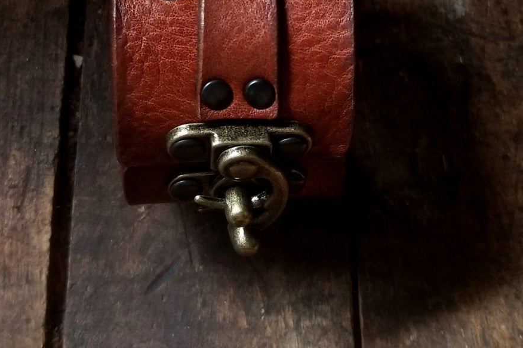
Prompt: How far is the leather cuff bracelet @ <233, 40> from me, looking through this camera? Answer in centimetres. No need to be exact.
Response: roughly 22 centimetres

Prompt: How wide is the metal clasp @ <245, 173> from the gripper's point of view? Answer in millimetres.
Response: roughly 24 millimetres

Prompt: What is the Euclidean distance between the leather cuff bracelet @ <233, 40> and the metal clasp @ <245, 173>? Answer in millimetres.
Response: roughly 25 millimetres

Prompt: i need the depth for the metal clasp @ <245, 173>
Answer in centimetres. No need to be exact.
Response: roughly 22 centimetres

